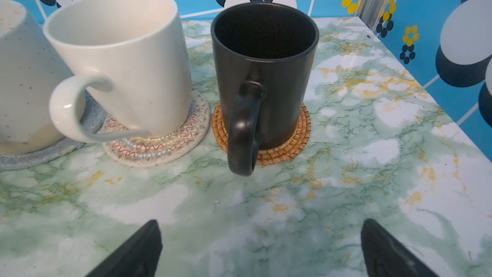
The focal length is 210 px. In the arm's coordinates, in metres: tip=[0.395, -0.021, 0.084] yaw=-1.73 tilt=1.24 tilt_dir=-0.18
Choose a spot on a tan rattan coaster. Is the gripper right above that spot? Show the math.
Tan rattan coaster: pixel (281, 150)
Where the gripper would land: (250, 266)
Offset right in the picture ~ 0.027 m
Offset up in the picture ~ 0.087 m
Picture right, in the arm's axes = (cos(yaw), sin(yaw)) = (cos(-1.73), sin(-1.73)) = (-0.159, -0.987)
Picture up, in the arm's axes = (-sin(yaw), cos(yaw)) = (0.987, -0.159)
Move = offset right * picture right + offset up * picture up = 0.027 * (-0.159, -0.987) + 0.087 * (0.987, -0.159) = (0.082, -0.040) m
New position = tip + move = (0.395, -0.021) + (0.082, -0.040) = (0.477, -0.061) m
Length of the move = sqrt(0.082**2 + (-0.040)**2) = 0.091 m
Lined up (within 0.02 m)? 0.091 >= 0.02, so no
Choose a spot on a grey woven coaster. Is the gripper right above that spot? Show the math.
Grey woven coaster: pixel (34, 153)
Where the gripper would land: (250, 266)
Offset right in the picture ~ -0.199 m
Offset up in the picture ~ 0.075 m
Picture right, in the arm's axes = (cos(yaw), sin(yaw)) = (cos(-1.73), sin(-1.73)) = (-0.159, -0.987)
Picture up, in the arm's axes = (-sin(yaw), cos(yaw)) = (0.987, -0.159)
Move = offset right * picture right + offset up * picture up = -0.199 * (-0.159, -0.987) + 0.075 * (0.987, -0.159) = (0.106, 0.184) m
New position = tip + move = (0.395, -0.021) + (0.106, 0.184) = (0.501, 0.163) m
Length of the move = sqrt(0.106**2 + 0.184**2) = 0.212 m
Lined up (within 0.02 m)? 0.212 >= 0.02, so no
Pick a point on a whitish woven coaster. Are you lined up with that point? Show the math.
Whitish woven coaster: pixel (155, 147)
Where the gripper would land: (250, 266)
Offset right in the picture ~ -0.093 m
Offset up in the picture ~ 0.085 m
Picture right, in the arm's axes = (cos(yaw), sin(yaw)) = (cos(-1.73), sin(-1.73)) = (-0.159, -0.987)
Picture up, in the arm's axes = (-sin(yaw), cos(yaw)) = (0.987, -0.159)
Move = offset right * picture right + offset up * picture up = -0.093 * (-0.159, -0.987) + 0.085 * (0.987, -0.159) = (0.099, 0.078) m
New position = tip + move = (0.395, -0.021) + (0.099, 0.078) = (0.494, 0.057) m
Length of the move = sqrt(0.099**2 + 0.078**2) = 0.126 m
Lined up (within 0.02 m)? 0.126 >= 0.02, so no
